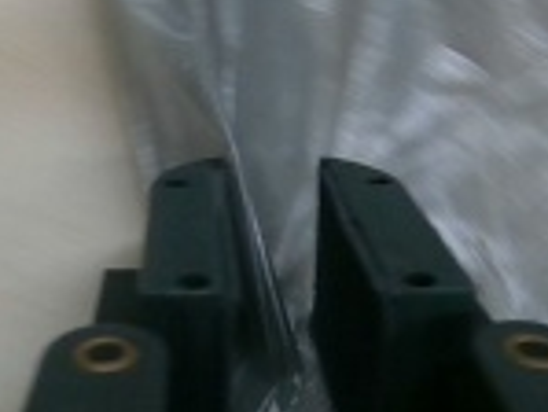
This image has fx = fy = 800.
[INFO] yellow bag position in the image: can't see any yellow bag
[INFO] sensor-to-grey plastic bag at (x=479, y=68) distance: 6 inches
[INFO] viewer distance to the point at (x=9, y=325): 5 inches
